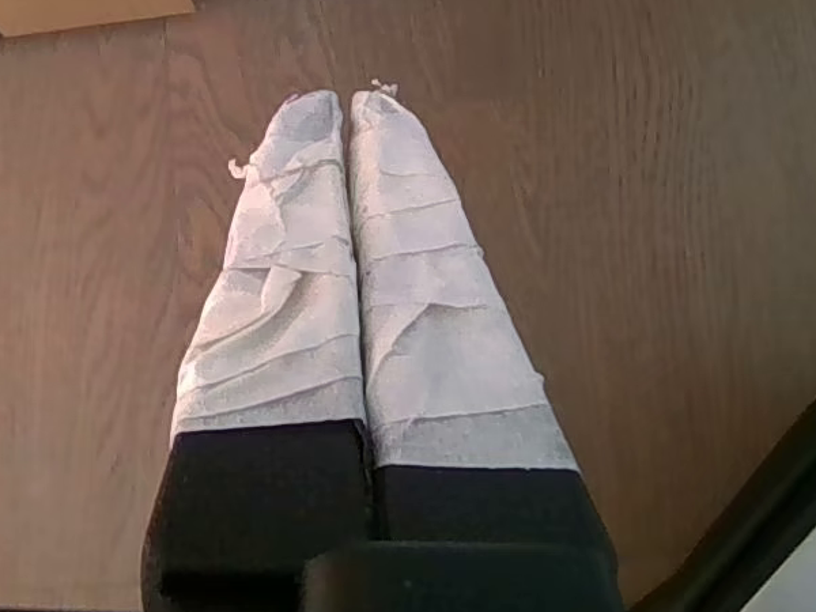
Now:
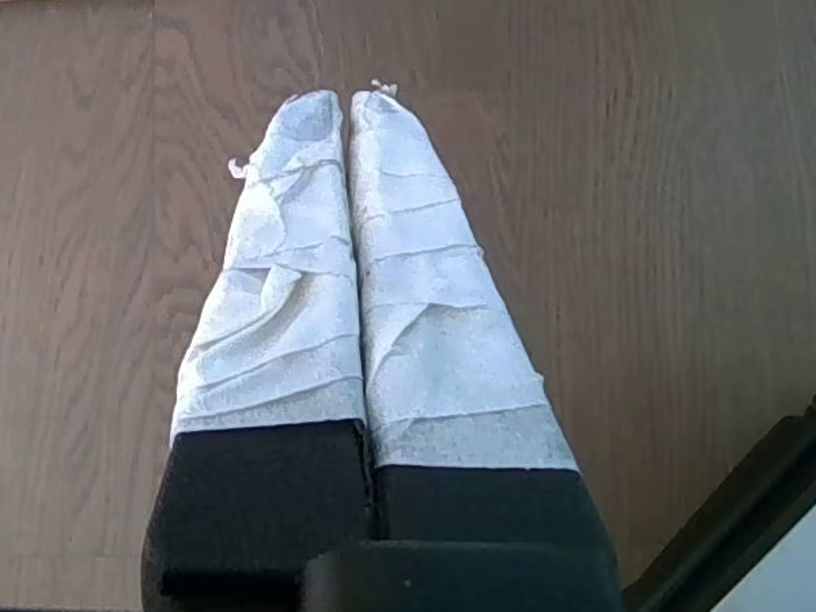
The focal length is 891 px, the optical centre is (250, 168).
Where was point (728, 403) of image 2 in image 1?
[768, 402]
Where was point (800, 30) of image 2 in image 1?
out of view
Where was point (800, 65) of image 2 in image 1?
out of view
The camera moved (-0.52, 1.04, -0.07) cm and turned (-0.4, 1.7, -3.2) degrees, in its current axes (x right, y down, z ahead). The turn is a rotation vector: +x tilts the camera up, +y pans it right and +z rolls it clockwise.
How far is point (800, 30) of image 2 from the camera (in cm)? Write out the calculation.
Same point in image 1: out of view, so can't triangulate
Depth ≈ 64.8 cm
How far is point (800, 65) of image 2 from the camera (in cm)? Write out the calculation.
Same point in image 1: out of view, so can't triangulate
Depth ≈ 64.4 cm
